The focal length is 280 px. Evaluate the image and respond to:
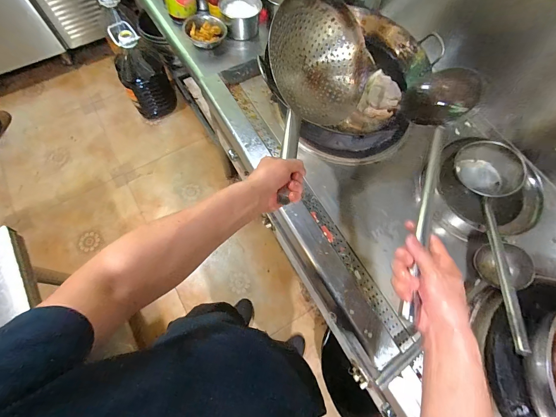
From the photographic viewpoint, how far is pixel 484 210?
0.792m

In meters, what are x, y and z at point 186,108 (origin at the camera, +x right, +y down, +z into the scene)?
(-0.611, -0.670, 1.810)

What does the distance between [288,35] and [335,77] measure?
0.515 ft

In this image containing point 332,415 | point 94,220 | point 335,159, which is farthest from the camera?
point 94,220

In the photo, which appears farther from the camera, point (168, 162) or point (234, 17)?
point (168, 162)

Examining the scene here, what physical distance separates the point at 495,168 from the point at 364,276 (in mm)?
545

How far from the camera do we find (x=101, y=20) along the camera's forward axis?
1.595 m

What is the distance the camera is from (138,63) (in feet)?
4.666

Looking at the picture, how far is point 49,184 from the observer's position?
4.849ft

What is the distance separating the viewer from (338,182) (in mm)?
862

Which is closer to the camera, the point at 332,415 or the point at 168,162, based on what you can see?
the point at 332,415

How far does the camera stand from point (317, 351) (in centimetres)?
139.3

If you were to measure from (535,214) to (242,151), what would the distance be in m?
0.854

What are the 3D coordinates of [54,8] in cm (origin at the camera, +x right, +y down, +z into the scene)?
(-121.3, -108.4, 144.3)

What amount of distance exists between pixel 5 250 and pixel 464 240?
1.231 metres

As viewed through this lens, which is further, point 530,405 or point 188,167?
point 188,167

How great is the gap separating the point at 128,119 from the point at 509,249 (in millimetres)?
1889

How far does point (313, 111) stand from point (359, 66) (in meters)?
0.160

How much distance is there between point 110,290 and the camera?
31.4 cm

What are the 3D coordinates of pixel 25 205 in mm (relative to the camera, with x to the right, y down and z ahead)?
(-1371, -18, 1454)

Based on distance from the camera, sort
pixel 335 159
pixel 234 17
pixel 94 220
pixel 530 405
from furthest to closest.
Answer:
pixel 94 220, pixel 234 17, pixel 335 159, pixel 530 405

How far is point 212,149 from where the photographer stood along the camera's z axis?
1.742m

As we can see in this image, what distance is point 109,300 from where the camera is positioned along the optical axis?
311 mm
